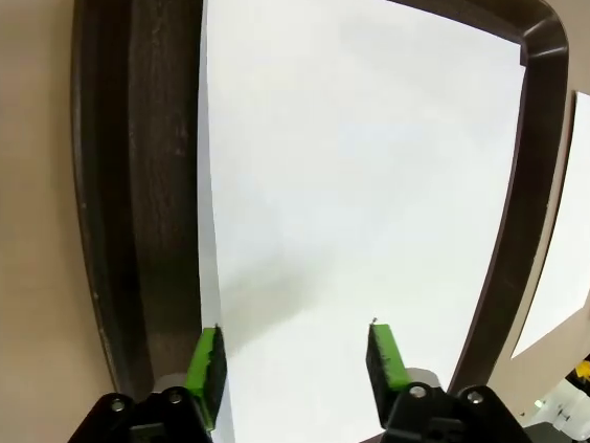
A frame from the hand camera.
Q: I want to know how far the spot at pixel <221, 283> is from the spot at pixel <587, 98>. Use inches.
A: about 14.5 in
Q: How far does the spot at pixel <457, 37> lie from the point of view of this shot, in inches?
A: about 7.2 in
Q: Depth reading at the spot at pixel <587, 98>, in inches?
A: about 10.9 in
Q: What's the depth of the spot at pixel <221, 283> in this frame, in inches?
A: about 6.8 in
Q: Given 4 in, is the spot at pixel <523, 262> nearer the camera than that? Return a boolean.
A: false
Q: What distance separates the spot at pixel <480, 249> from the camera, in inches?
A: about 9.9 in
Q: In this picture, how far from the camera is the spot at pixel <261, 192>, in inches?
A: about 6.5 in
